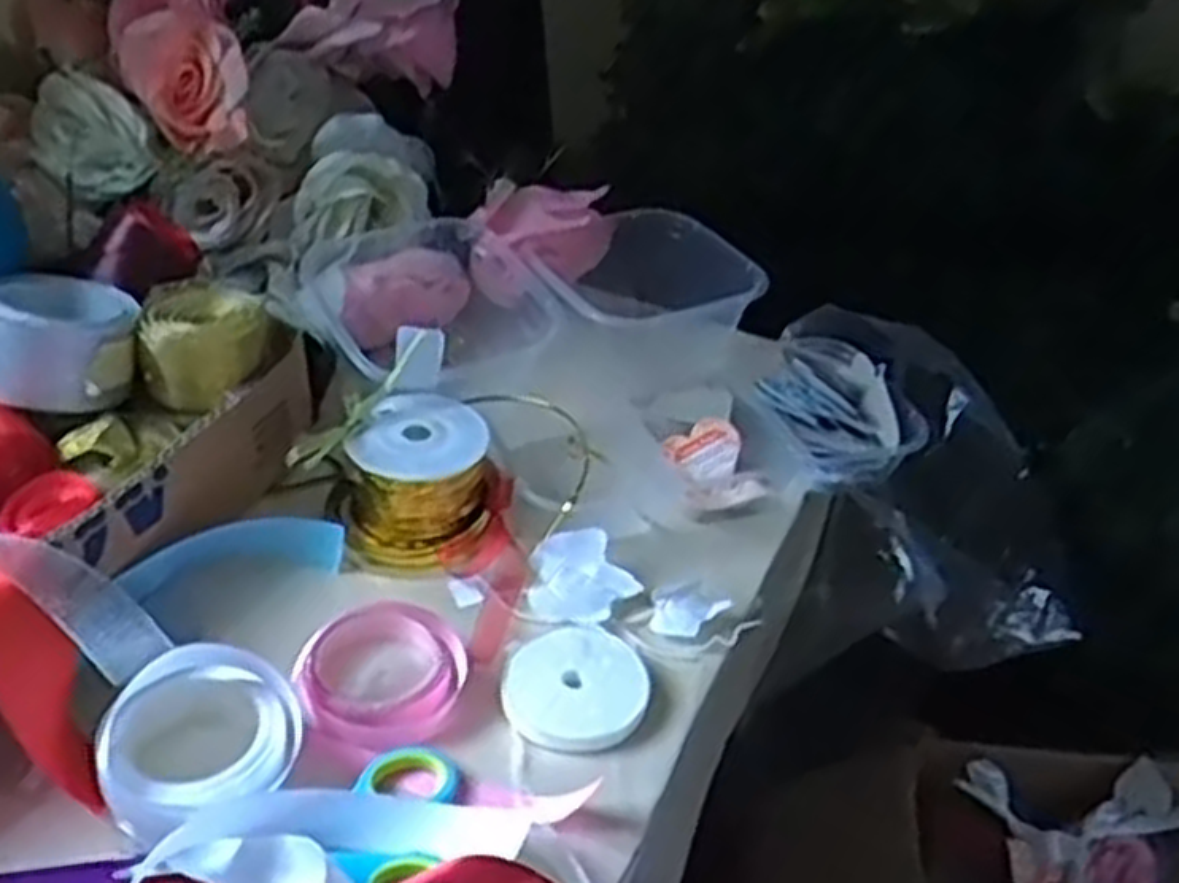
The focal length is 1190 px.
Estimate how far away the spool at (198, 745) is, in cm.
43.4
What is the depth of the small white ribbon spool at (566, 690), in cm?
48.5
